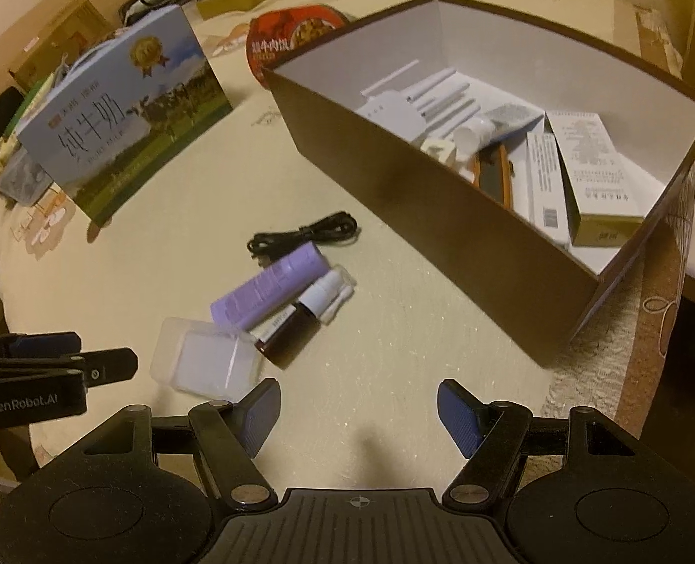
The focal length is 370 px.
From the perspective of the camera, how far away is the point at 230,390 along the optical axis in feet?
0.917

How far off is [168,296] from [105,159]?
0.822ft

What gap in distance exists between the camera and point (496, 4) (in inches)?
22.34

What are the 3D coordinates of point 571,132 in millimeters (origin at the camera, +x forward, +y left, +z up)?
(282, -206, 141)

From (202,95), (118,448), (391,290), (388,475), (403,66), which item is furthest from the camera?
(202,95)

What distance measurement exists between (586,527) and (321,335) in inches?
9.97

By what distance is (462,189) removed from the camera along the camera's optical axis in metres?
0.180

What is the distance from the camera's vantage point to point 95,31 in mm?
1003

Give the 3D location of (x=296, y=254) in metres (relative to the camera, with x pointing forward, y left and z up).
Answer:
(0.296, 0.041, 0.022)

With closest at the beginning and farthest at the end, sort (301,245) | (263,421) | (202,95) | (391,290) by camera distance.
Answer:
(263,421)
(391,290)
(301,245)
(202,95)

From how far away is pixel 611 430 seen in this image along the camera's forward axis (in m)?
0.066

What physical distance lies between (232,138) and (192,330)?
29.0 centimetres

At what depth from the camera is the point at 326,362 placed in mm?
275

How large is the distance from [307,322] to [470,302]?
123mm

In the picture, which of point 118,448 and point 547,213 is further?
point 547,213

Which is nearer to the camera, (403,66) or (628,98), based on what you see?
(628,98)

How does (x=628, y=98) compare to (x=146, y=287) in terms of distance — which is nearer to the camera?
(x=628, y=98)

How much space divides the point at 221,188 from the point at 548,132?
36.7 centimetres

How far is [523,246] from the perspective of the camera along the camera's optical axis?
0.164 metres

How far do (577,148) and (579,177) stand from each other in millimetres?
39

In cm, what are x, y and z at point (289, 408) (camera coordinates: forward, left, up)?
(26.3, 4.3, -9.3)

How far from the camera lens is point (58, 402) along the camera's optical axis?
117 mm

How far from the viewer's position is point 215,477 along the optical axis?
6.0 cm
